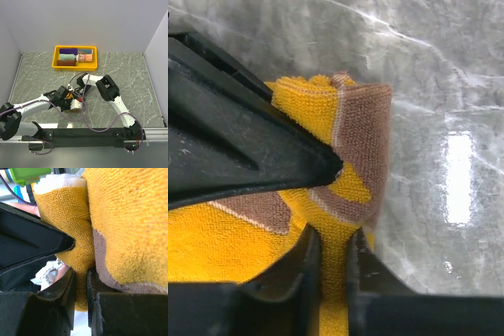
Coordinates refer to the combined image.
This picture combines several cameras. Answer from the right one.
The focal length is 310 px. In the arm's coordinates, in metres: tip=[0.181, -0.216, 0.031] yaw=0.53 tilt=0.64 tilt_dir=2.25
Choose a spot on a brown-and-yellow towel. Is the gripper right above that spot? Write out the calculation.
Brown-and-yellow towel: at (177, 247)
Going straight down, the gripper lands at: (345, 214)
Offset right in the picture ~ -0.099 m
Offset up in the picture ~ -0.022 m
Picture right, in the arm's axes = (cos(yaw), sin(yaw)) = (cos(0.53), sin(0.53)) = (0.863, 0.506)
Picture up, in the arm's axes = (-sin(yaw), cos(yaw)) = (-0.506, 0.863)
Move = offset right * picture right + offset up * picture up = -0.099 * (0.863, 0.506) + (-0.022) * (-0.506, 0.863) = (-0.074, -0.069) m
Goal = tip + move = (0.181, -0.216) + (-0.074, -0.069) = (0.107, -0.285) m
Length of the move = sqrt((-0.074)**2 + (-0.069)**2) = 0.101 m
Lined up (within 0.02 m)? 0.101 >= 0.02, so no
